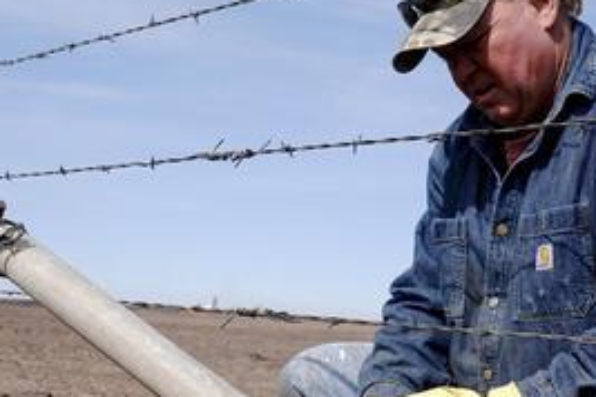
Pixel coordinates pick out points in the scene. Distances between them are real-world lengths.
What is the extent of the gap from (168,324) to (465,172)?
19520mm

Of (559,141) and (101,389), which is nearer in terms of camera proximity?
(559,141)

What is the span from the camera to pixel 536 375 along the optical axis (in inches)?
87.4

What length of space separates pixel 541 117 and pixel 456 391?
786 millimetres

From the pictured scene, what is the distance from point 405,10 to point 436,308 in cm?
79

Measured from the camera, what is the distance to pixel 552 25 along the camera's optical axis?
266cm

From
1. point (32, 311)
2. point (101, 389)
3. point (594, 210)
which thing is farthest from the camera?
point (32, 311)

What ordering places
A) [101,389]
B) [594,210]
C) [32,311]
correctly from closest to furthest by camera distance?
[594,210]
[101,389]
[32,311]

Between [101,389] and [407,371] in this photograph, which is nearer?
[407,371]

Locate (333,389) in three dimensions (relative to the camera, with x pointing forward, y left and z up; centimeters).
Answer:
(309, -10, -51)

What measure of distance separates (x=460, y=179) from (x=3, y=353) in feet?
27.7

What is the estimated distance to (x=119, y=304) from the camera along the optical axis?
202cm

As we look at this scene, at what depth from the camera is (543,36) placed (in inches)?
104

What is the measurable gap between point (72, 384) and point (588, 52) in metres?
6.60

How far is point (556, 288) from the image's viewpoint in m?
2.58

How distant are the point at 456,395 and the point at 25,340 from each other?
11112 millimetres

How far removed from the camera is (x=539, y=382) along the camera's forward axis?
7.20 feet

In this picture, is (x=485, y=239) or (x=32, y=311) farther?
(x=32, y=311)

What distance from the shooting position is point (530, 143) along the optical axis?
2681mm

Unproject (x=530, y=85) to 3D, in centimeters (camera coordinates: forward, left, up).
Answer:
(264, -53, 26)

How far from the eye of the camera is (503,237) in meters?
2.75

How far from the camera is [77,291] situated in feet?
6.70

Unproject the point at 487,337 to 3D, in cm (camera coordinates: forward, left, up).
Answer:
(277, -46, -33)
